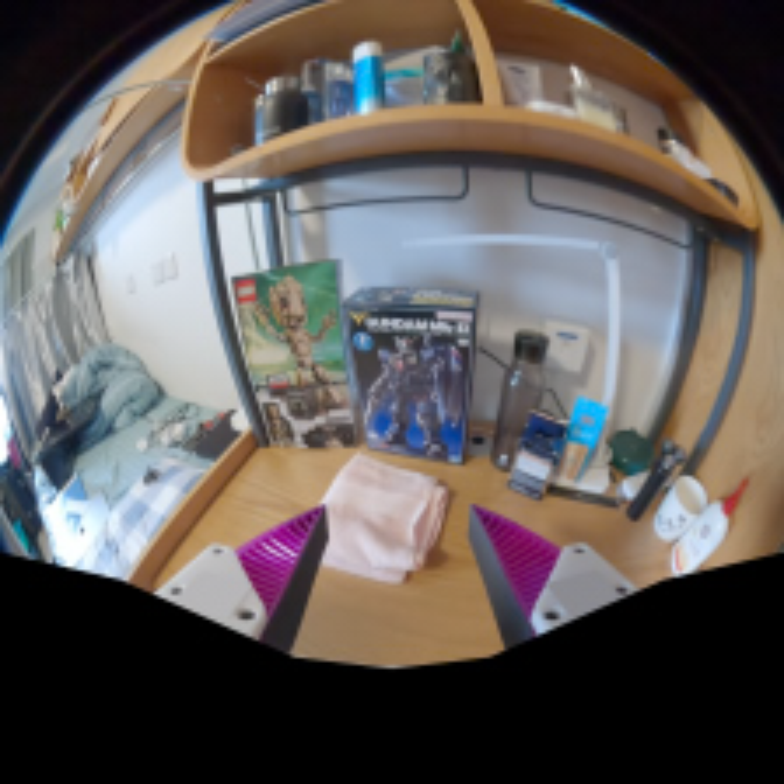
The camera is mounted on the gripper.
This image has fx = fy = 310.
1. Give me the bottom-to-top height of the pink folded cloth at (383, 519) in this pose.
approx. 0.056 m
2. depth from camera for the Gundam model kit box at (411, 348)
approx. 0.445 m
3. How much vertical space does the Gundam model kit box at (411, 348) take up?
approx. 0.309 m
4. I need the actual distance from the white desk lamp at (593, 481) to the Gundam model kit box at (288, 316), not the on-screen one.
approx. 0.620 m
